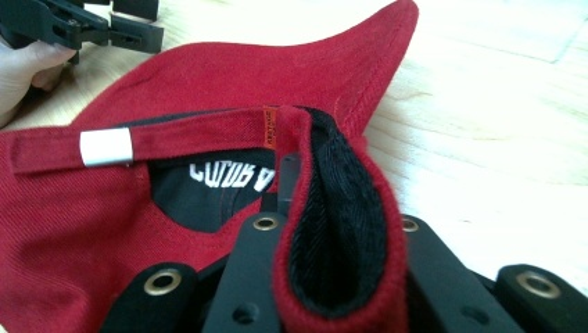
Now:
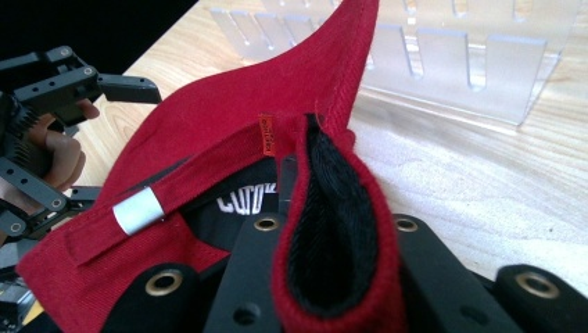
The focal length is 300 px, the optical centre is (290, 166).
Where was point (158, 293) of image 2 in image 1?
on the gripper
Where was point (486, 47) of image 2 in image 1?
out of view
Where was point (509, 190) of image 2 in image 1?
[541, 130]
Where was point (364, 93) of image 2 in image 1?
hidden
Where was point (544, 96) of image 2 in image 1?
[584, 33]
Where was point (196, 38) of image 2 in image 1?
out of view
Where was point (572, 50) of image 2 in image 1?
out of view
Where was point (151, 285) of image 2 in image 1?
on the gripper
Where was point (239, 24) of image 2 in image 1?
out of view
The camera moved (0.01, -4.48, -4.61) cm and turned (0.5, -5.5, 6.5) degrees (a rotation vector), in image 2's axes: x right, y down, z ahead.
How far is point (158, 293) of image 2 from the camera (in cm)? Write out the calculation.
Match in image 1: it moves with the camera, so can't triangulate
Depth by eye ≈ 5.7 cm
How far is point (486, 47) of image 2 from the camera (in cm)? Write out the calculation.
Match in image 1: out of view, so can't triangulate
Depth by eye ≈ 16.2 cm
